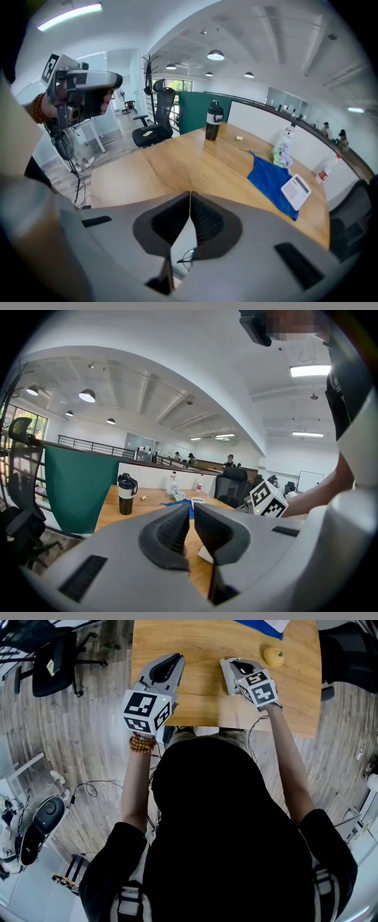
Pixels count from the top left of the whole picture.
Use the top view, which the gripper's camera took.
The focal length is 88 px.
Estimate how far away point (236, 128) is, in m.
0.688
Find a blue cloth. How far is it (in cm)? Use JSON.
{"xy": [268, 180], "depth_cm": 27.3}
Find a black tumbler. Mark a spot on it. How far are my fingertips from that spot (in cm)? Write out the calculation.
Where the fingertips would meet: pixel (184, 190), depth ~ 10.7 cm
Black tumbler: pixel (214, 122), depth ~ 43.4 cm
Ahead = object depth - fingertip depth = 43.4 - 10.7 = 32.7 cm
Right of the fingertips ~ 13.2 cm
Down from the fingertips ~ -18.7 cm
Distance = sqrt(ahead**2 + right**2 + down**2) = sqrt(32.7**2 + 13.2**2 + (-18.7)**2) = 39.9 cm
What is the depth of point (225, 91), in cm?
499.5
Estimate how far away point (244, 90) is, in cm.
414.2
